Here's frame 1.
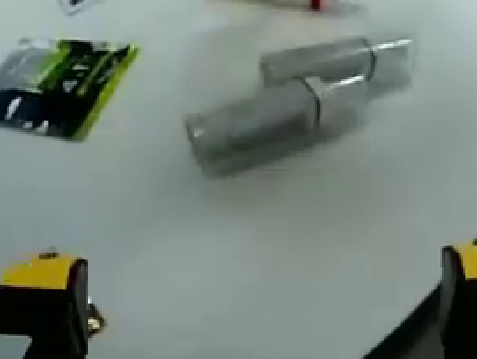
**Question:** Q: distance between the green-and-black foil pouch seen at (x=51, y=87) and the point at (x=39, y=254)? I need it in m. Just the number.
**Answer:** 0.158

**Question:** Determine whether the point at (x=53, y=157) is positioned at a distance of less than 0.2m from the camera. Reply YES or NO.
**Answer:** NO

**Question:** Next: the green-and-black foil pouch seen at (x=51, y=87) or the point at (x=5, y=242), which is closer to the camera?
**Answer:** point at (x=5, y=242)

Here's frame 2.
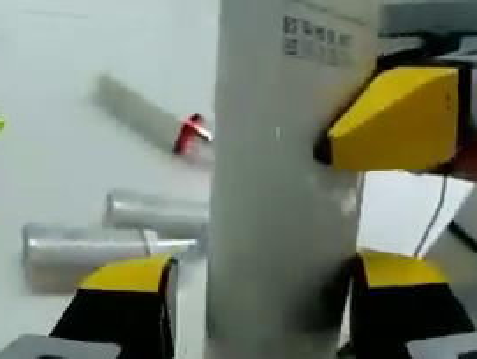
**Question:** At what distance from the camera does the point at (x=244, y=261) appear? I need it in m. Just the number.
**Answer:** 0.095

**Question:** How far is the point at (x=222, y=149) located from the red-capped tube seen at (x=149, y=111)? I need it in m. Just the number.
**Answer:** 0.299

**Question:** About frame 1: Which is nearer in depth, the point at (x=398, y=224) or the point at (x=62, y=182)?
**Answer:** point at (x=398, y=224)

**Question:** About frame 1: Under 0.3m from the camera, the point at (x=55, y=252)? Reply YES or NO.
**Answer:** YES

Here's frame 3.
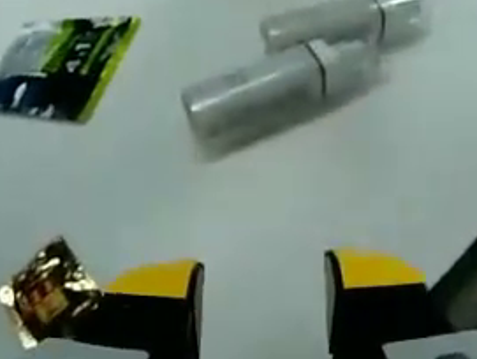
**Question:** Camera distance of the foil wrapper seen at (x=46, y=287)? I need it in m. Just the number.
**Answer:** 0.198

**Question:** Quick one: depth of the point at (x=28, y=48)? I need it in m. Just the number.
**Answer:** 0.314

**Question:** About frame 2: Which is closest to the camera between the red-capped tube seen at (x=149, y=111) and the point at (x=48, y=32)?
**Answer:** red-capped tube seen at (x=149, y=111)

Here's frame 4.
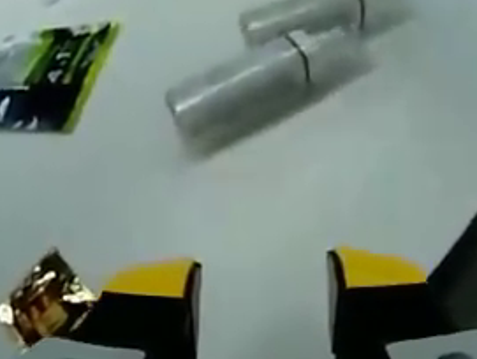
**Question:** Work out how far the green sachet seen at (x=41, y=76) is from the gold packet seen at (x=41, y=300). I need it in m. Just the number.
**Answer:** 0.191

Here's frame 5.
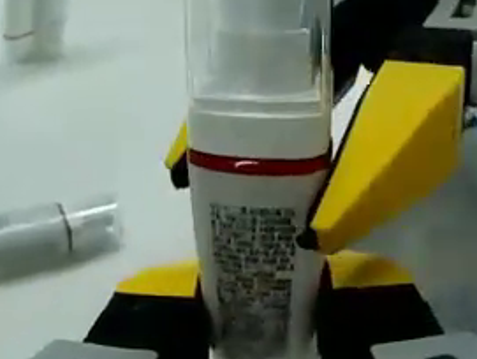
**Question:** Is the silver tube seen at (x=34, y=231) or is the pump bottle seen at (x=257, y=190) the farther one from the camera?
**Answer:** silver tube

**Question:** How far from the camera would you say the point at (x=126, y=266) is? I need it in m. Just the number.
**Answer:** 0.251

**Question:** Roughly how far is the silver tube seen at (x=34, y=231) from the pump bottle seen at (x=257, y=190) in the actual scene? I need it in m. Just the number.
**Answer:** 0.195

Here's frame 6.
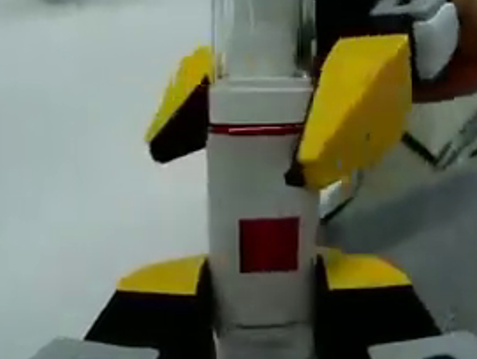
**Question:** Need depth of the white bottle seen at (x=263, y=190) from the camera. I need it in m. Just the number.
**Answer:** 0.089

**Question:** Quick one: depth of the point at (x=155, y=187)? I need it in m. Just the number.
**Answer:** 0.266

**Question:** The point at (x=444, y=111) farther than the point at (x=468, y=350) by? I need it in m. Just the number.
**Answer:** 1.995

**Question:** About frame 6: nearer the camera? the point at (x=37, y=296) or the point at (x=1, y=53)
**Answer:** point at (x=37, y=296)

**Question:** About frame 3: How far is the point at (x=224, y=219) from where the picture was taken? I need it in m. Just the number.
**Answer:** 0.201

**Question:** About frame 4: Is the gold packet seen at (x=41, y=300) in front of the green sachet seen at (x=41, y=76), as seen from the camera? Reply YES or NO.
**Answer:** YES

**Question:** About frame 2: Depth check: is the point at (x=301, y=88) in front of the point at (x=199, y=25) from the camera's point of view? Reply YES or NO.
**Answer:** YES

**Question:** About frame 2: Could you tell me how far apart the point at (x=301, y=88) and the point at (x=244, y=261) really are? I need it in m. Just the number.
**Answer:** 0.045

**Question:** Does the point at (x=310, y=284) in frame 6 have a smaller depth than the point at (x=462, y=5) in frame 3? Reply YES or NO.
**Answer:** YES

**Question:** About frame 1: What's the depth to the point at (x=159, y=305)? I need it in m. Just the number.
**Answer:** 0.189

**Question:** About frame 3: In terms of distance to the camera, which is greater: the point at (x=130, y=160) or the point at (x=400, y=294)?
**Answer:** point at (x=130, y=160)

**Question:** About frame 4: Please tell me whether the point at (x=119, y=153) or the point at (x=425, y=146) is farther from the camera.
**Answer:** point at (x=119, y=153)

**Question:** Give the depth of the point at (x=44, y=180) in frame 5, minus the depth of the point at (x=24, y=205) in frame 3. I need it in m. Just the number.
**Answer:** 0.050

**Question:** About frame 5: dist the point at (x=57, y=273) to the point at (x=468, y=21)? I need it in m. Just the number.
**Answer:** 0.258

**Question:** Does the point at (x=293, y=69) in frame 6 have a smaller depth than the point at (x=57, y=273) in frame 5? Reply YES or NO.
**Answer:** YES

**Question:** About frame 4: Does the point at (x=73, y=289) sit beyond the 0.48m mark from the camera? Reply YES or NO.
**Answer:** NO

